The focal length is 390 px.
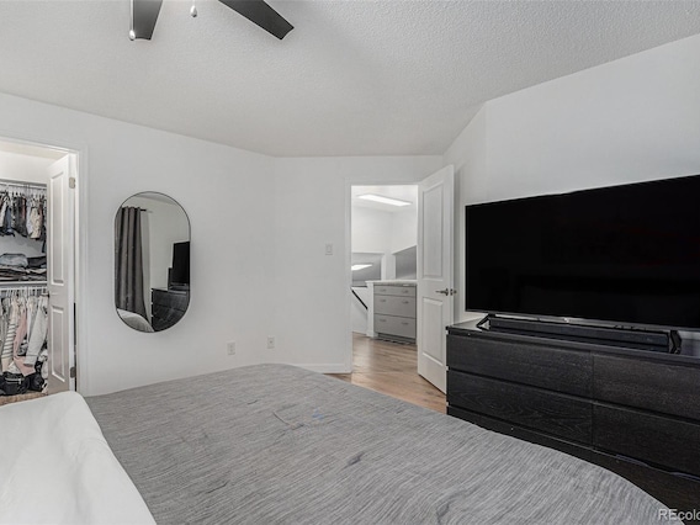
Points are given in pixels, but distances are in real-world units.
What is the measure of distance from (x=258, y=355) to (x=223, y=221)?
1402 mm

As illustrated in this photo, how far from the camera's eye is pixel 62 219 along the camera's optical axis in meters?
3.08

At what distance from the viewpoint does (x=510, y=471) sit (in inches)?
38.3

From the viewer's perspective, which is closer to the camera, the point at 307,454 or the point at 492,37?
the point at 307,454

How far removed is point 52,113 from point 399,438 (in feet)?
10.5

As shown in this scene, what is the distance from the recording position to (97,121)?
2935mm

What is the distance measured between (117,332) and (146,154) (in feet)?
4.78

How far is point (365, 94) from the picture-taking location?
2606 mm

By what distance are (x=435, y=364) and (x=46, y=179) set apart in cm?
398

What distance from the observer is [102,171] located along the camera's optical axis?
2963mm

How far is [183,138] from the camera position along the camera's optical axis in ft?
11.2

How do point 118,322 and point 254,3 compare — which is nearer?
point 254,3

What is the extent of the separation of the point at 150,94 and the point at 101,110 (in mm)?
563

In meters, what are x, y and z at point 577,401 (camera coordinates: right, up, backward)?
(1.06, -0.64, -1.82)

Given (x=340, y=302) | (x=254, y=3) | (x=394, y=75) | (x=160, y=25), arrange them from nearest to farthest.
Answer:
(x=254, y=3) → (x=160, y=25) → (x=394, y=75) → (x=340, y=302)

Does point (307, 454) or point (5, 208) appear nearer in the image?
point (307, 454)

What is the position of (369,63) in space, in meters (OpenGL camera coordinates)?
(0.11, 1.13, -2.20)

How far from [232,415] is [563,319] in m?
1.81

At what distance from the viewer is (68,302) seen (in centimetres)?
294

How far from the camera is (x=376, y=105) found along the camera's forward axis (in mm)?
2791

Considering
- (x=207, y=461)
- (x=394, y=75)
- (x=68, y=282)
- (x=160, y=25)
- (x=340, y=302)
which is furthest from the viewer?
(x=340, y=302)

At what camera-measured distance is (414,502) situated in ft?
2.78

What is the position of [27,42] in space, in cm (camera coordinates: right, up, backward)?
(-165, 112, -195)
